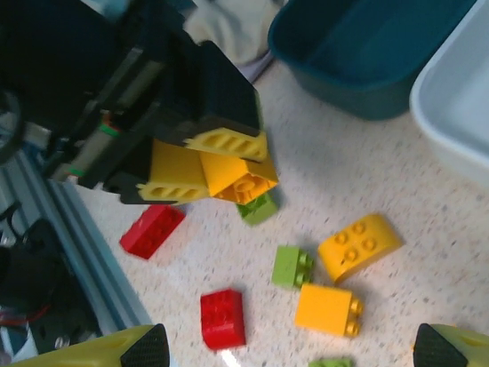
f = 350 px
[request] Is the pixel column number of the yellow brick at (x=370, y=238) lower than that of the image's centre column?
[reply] no
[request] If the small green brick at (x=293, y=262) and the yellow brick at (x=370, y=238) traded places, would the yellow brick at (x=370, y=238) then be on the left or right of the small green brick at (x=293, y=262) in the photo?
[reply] left
